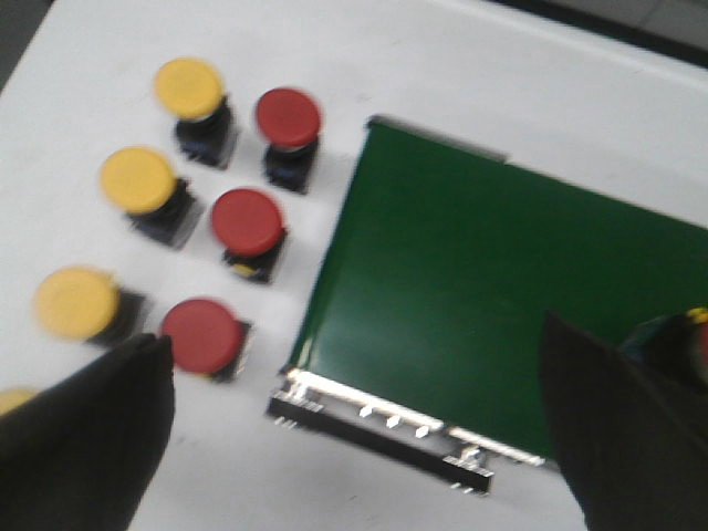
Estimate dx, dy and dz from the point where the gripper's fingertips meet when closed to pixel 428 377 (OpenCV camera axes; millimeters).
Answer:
(37, 33, 153)

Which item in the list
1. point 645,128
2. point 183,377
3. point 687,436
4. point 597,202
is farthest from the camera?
point 645,128

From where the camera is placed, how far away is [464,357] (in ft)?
0.896

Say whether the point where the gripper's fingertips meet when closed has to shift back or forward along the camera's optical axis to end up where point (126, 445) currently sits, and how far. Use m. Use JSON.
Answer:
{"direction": "back", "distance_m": 0.022}

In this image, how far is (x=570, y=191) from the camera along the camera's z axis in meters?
0.303

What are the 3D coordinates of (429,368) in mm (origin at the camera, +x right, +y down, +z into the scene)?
(37, 62, 270)

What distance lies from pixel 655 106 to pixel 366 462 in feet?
1.066

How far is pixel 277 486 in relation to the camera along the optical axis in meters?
0.315

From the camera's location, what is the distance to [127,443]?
95 millimetres

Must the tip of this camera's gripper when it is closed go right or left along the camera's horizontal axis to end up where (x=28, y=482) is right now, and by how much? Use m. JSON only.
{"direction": "left", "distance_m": 0.039}

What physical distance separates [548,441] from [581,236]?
0.108 metres

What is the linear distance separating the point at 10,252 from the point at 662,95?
0.463 meters

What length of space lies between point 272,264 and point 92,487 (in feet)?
0.781

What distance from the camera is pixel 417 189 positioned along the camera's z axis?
29.8cm

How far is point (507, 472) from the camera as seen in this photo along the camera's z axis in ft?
1.071

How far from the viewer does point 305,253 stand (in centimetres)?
35.5

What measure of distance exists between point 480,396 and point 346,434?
6.8 centimetres

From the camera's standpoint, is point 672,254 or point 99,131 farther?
point 99,131

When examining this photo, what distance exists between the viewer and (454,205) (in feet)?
0.974

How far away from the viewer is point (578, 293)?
28.7cm

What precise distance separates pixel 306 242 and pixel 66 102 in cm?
19.2

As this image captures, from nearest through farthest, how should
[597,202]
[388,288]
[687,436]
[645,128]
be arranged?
1. [687,436]
2. [388,288]
3. [597,202]
4. [645,128]

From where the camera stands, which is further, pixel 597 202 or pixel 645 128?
pixel 645 128

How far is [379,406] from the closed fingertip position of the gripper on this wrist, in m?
0.155

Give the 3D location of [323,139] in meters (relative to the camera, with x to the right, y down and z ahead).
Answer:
(-0.022, -0.072, 0.378)

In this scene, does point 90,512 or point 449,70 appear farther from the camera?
point 449,70

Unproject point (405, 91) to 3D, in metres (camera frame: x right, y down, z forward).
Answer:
(0.036, -0.110, 0.394)
